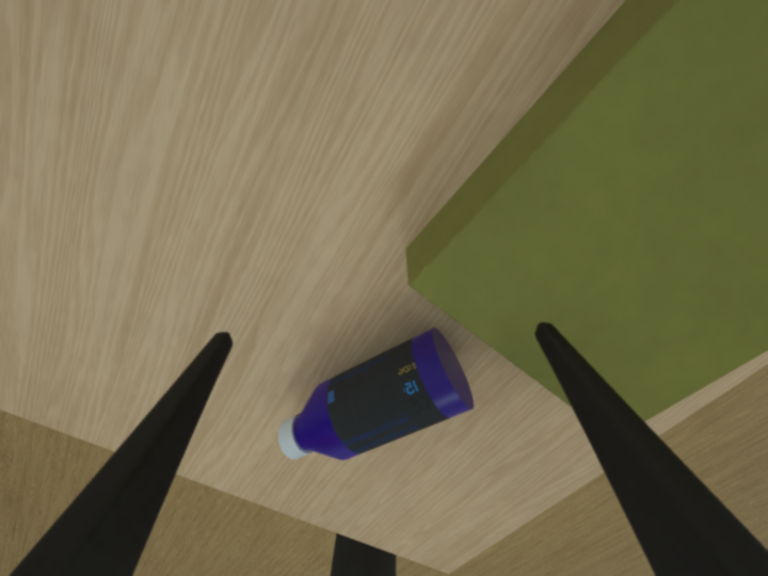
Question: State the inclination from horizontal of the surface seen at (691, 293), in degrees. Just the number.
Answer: 0

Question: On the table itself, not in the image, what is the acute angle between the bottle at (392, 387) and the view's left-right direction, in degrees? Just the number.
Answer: 33

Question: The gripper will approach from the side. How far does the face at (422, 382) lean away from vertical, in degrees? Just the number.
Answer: 53

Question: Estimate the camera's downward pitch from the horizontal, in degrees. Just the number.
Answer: 63

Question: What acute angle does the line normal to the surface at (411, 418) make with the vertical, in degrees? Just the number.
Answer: 0

